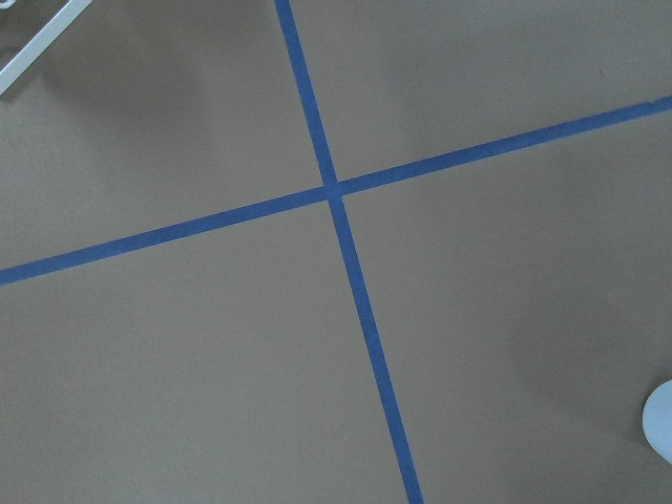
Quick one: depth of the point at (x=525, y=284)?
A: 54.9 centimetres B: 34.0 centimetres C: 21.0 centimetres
B
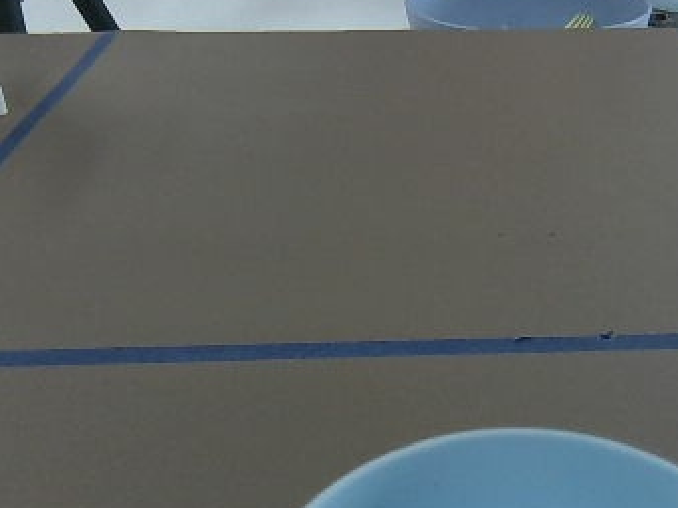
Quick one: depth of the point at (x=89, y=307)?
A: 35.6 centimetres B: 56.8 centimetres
A
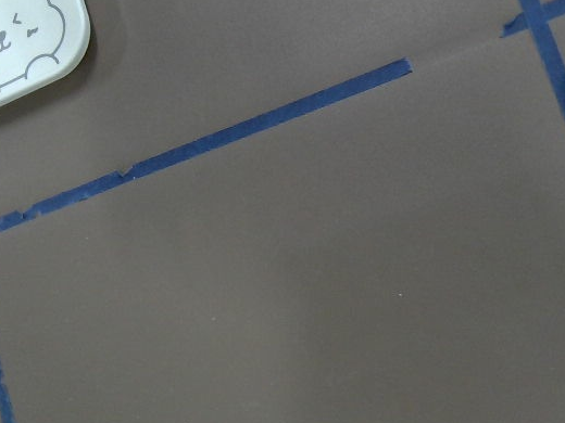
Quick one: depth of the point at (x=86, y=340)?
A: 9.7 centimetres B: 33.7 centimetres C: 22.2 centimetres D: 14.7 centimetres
B
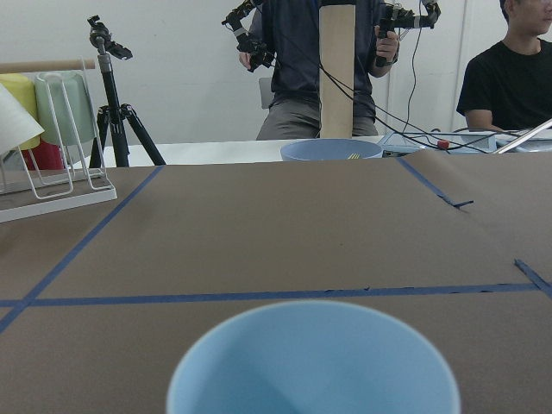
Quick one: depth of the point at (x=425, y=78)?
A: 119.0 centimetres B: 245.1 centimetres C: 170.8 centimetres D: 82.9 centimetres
B
